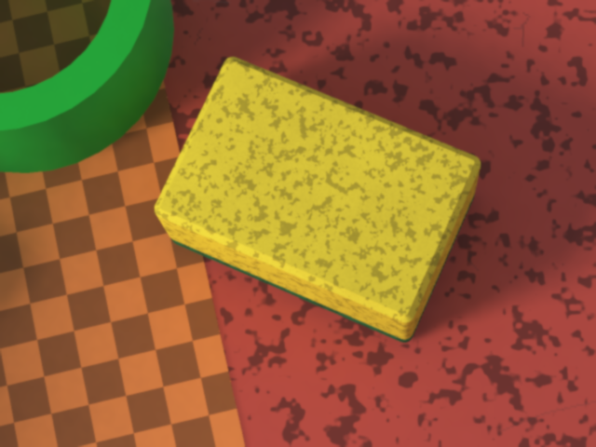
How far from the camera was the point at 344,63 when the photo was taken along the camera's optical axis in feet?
1.719

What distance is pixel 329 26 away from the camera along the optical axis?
1.730ft

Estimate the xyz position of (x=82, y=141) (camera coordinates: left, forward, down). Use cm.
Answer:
(7.1, 50.4, -2.7)

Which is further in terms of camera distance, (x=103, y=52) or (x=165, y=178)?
(x=165, y=178)

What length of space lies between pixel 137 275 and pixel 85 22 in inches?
3.63

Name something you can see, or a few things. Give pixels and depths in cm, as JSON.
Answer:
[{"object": "sponge", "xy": [318, 198], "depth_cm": 47.0}]

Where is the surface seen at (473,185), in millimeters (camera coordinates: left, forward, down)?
(-55, 478, -12)

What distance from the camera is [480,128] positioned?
0.516m

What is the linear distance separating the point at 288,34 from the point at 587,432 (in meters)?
0.167

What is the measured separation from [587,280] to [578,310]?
10 millimetres

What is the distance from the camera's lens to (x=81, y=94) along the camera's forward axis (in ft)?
1.560

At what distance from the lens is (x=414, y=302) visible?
1.514 feet

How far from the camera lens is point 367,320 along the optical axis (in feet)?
1.600

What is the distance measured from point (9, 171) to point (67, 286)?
0.045 meters

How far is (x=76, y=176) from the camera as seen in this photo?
1.705 ft

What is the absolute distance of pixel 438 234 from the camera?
0.465m

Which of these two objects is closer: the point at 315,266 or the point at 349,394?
the point at 315,266
